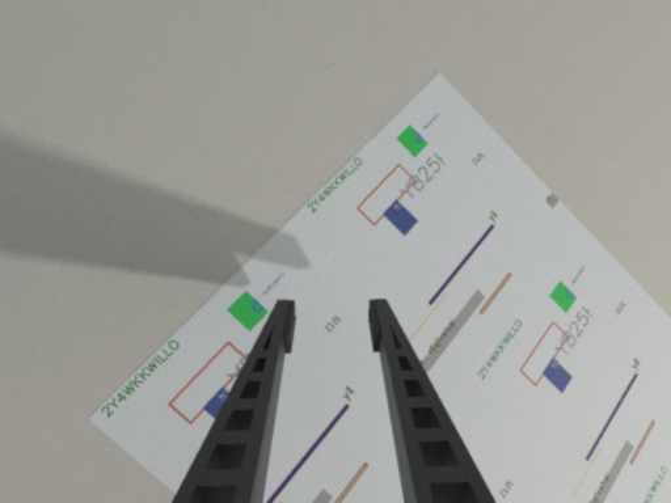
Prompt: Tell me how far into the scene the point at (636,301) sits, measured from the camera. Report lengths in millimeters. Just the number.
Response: 187

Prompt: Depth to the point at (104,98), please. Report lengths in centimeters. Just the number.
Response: 14.0

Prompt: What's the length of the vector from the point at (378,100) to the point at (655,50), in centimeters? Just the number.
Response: 18.5

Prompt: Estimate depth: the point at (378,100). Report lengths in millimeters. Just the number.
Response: 167

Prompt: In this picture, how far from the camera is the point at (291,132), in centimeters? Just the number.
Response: 15.6

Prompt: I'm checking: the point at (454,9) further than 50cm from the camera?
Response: Nope.

